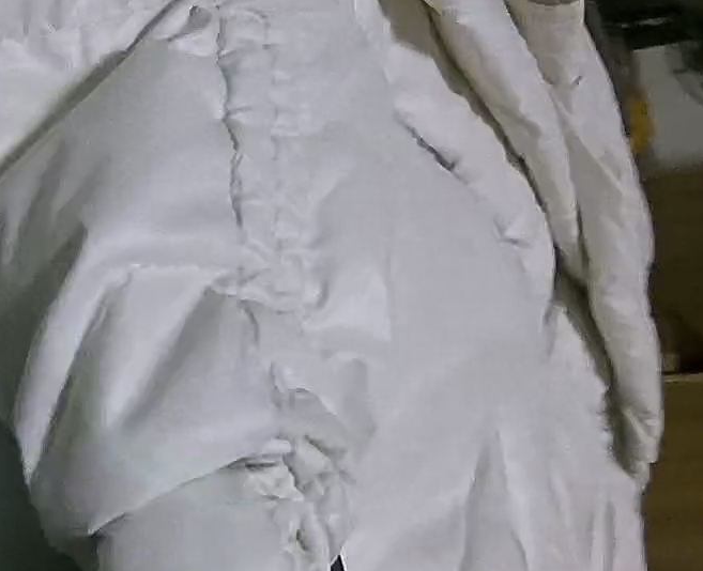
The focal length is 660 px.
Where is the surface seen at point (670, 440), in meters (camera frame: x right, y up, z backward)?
(0.987, -0.428, -1.814)

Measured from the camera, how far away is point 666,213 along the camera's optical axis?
255.6 cm

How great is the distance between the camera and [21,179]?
9.6 centimetres

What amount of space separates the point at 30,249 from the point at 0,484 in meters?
0.058

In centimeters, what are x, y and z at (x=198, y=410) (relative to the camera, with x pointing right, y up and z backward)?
(-2.0, -1.6, -8.4)

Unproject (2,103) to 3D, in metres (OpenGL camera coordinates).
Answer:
(-0.061, 0.035, -0.105)

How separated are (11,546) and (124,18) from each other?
0.112 meters

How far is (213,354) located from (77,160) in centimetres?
3.8

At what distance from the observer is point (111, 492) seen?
0.251 feet

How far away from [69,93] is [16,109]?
0.034 ft

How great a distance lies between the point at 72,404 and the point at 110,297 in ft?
0.052

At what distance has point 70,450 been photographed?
80 millimetres

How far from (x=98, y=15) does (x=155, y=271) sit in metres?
0.061

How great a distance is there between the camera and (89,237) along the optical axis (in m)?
0.088

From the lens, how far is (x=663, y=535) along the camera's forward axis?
1689 millimetres

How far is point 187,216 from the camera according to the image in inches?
3.90

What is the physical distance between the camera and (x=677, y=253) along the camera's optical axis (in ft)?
8.051

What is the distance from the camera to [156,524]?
76 mm
